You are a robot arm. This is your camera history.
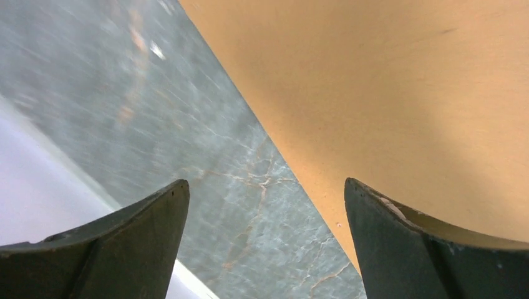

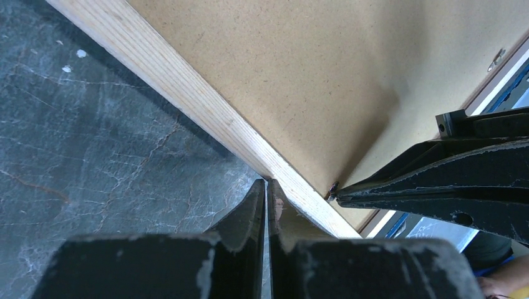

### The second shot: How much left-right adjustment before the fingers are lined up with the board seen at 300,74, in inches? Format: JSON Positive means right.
{"right_in": 0.7}

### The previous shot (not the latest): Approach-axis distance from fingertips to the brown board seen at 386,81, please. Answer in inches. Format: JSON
{"estimate_in": 3.8}

